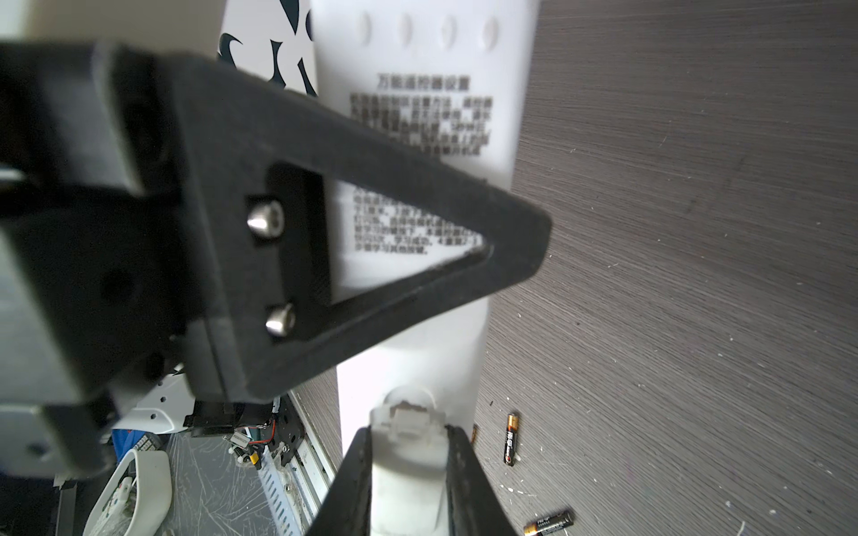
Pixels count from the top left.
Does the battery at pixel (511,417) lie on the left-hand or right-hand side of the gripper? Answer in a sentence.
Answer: From the hand's current position, the battery at pixel (511,417) is to the right.
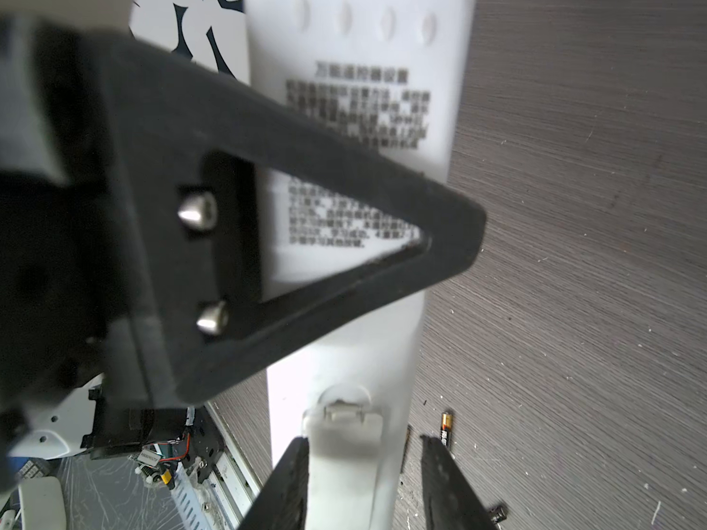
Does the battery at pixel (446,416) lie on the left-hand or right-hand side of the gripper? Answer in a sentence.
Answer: From the hand's current position, the battery at pixel (446,416) is to the right.
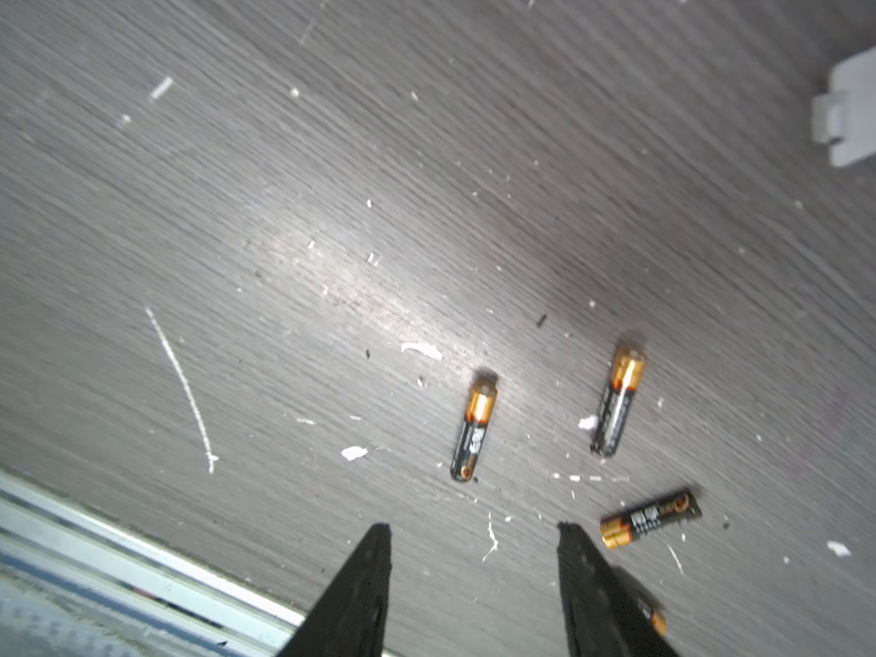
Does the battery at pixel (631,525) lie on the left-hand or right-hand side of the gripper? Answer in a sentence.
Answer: From the hand's current position, the battery at pixel (631,525) is to the right.
